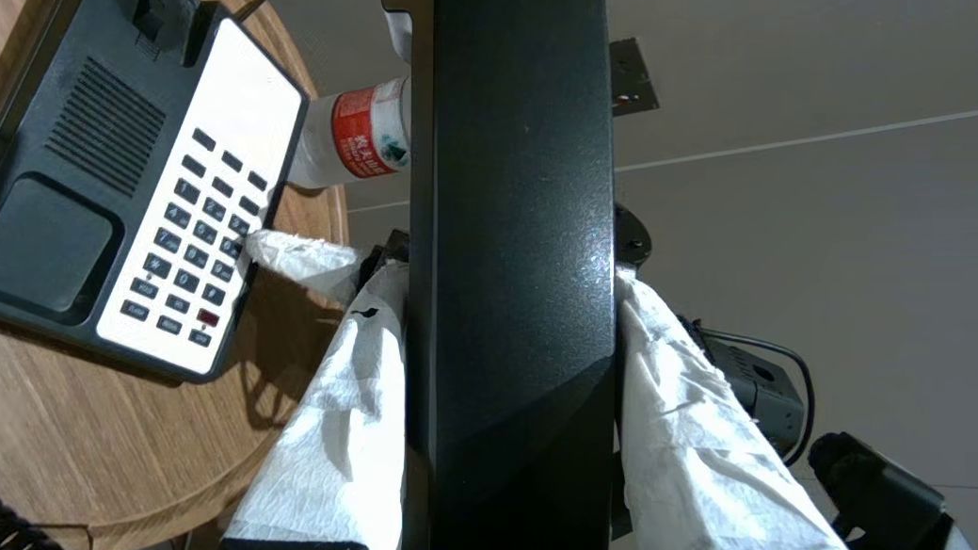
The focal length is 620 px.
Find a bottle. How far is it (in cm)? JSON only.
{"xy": [354, 145], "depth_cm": 42.6}
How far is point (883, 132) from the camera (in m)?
0.87
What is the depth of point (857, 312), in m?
0.85
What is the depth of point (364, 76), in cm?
75.8
